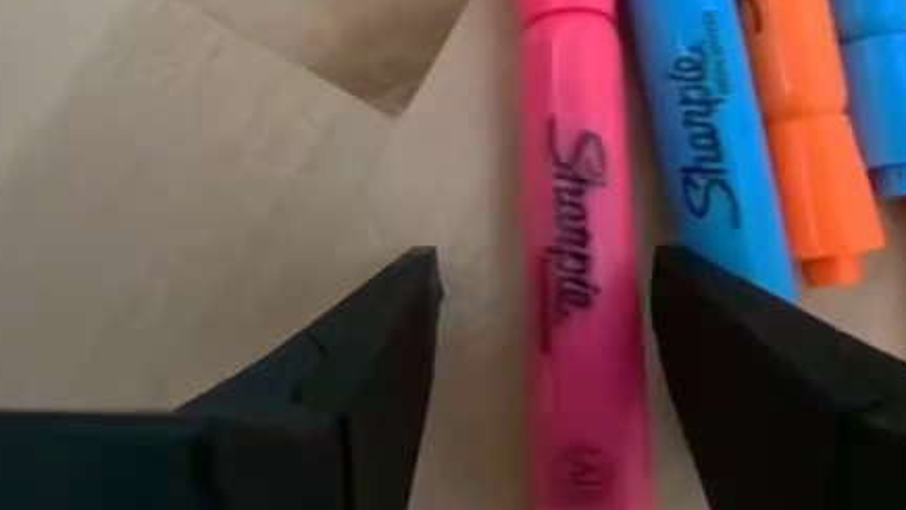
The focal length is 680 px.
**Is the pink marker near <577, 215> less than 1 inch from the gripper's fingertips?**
Yep

